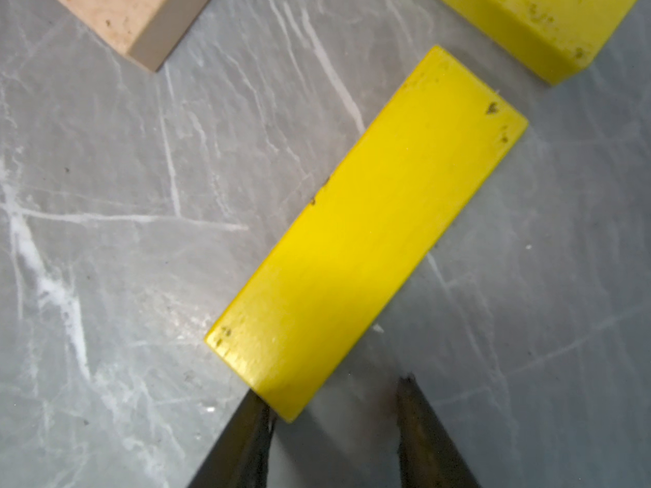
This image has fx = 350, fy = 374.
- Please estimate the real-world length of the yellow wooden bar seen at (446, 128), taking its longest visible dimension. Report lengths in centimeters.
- 9 cm
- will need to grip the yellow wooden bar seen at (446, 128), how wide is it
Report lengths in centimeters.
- 3 cm
